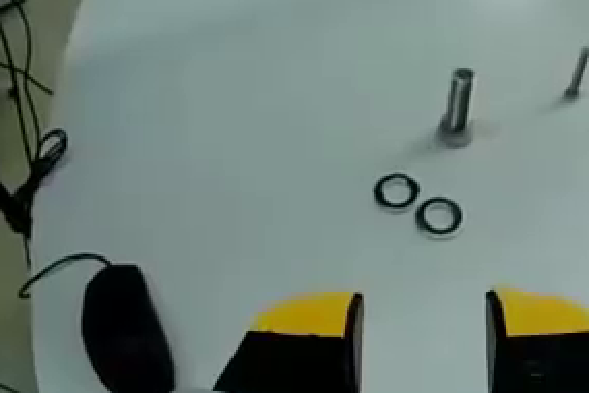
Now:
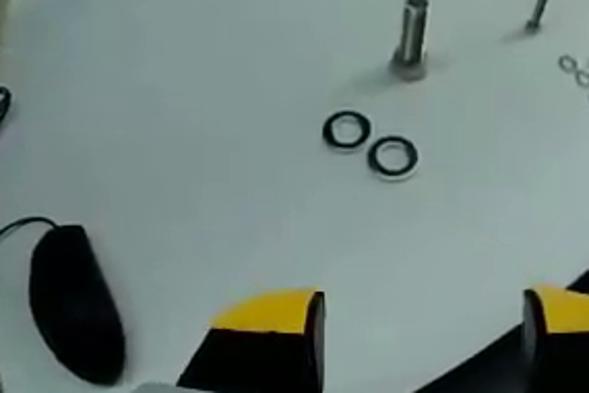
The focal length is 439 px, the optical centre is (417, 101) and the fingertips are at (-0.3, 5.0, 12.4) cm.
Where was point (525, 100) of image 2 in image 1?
[564, 164]
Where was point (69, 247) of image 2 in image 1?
[123, 284]
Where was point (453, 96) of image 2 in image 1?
[498, 161]
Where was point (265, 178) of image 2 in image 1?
[317, 233]
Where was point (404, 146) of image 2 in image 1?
[449, 207]
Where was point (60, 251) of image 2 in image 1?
[114, 287]
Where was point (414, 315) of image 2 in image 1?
[453, 362]
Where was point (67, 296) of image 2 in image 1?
[119, 330]
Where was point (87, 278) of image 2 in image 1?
[140, 314]
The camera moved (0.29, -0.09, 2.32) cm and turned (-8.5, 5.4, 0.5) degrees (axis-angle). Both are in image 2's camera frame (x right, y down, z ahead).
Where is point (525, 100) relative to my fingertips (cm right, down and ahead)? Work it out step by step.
Same point in image 1: (564, 164)
Lens distortion: small
With the camera's turn undone = (564, 164) rotated by (8.5, -5.4, -0.5) degrees = (518, 97)
Parallax in x = 518 - 525 = -7 px, too small to triangulate
Estimated depth ≈ 35.3 cm
Right of the camera ≈ 8.9 cm
Down from the camera ≈ -0.1 cm
Offset = (right, down, depth) - fingertips = (8.9, -0.1, 35.3) - (-0.3, 5.0, 12.4) = (9.2, -5.1, 22.9) cm
Between the fingers? no
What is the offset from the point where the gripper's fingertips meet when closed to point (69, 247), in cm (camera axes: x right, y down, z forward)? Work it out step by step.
Same point in image 1: (123, 284)
Lens distortion: too large to triangulate
Estimated depth ≈ 21.4 cm
Right of the camera ≈ -23.6 cm
Down from the camera ≈ 9.8 cm
Offset = (right, down, depth) - fingertips = (-23.6, 9.8, 21.4) - (-0.3, 5.0, 12.4) = (-23.3, 4.8, 9.0) cm
Between the fingers? no
